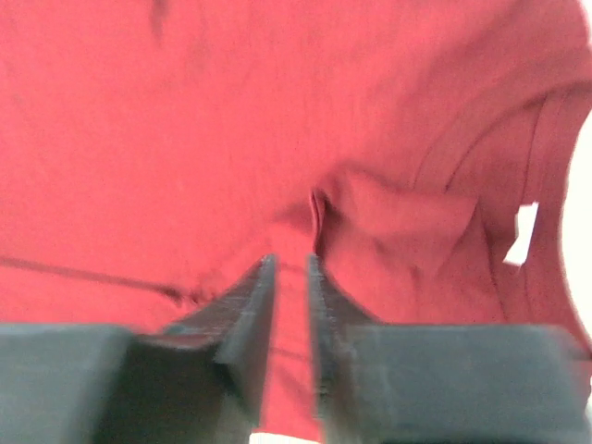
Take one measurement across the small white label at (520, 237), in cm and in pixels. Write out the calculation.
Actual span ~ 3.7 cm
Edge pixels: (514, 263), (530, 204)
Apparent span = sqrt((530 - 514)**2 + (263 - 204)**2) = 61 px
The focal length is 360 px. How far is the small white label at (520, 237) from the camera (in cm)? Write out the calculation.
Depth = focal length * actual span / apparent span = 360 * 3.7 / 61 = 21.8 cm
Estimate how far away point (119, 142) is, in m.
0.267
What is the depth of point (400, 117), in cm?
22.7
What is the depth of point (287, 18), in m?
0.233
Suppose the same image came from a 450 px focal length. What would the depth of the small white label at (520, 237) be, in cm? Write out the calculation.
Depth = focal length * actual span / apparent span = 450 * 3.7 / 61 = 27.3 cm
